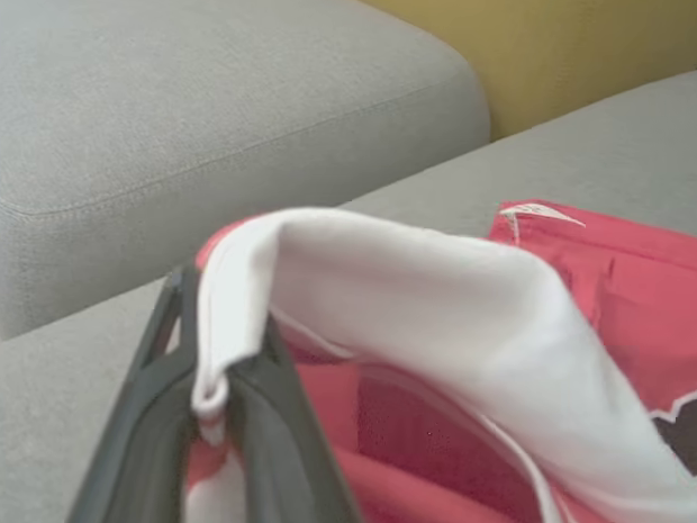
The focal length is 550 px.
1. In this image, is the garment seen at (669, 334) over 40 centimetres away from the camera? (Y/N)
N.
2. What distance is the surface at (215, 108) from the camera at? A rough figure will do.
19 inches.
